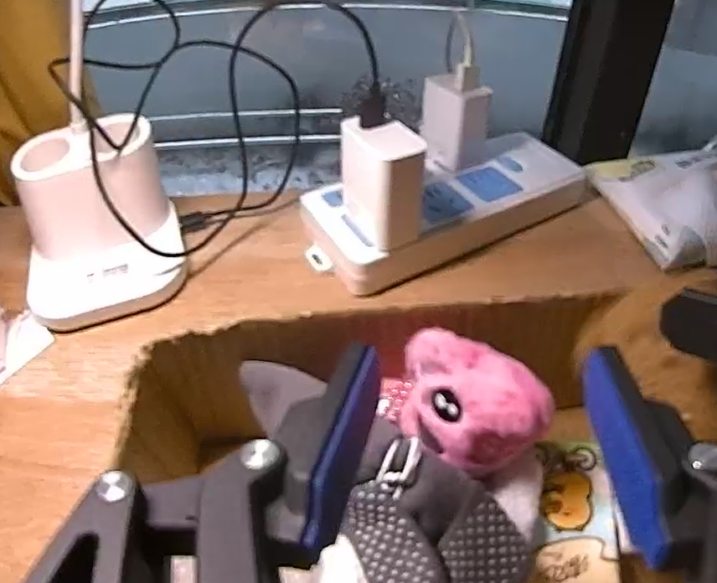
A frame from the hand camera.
distance camera the cartoon tissue pack located at 575,536
1) 6 inches
2) 20 inches
3) 11 inches
1) 6 inches
distance camera the pink plush located at 474,410
1) 6 inches
2) 3 inches
3) 18 inches
4) 10 inches
1) 6 inches
distance camera the cardboard box located at 189,352
1) 7 inches
2) 5 inches
3) 3 inches
1) 7 inches
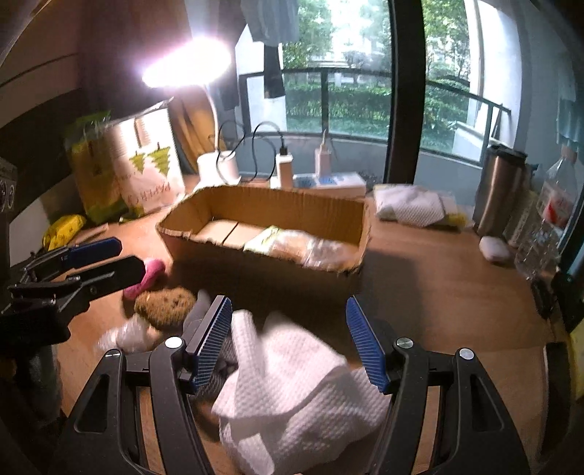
distance camera the surface at 310,124
1) 4 inches
2) 21 inches
3) 10 inches
2) 21 inches
distance camera the white cloth located at 292,395
1) 4 inches
2) 5 inches
3) 3 inches
4) 2 inches
2) 5 inches
distance camera the surface at 279,155
1) 16 inches
2) 59 inches
3) 112 inches
4) 30 inches
1) 16 inches
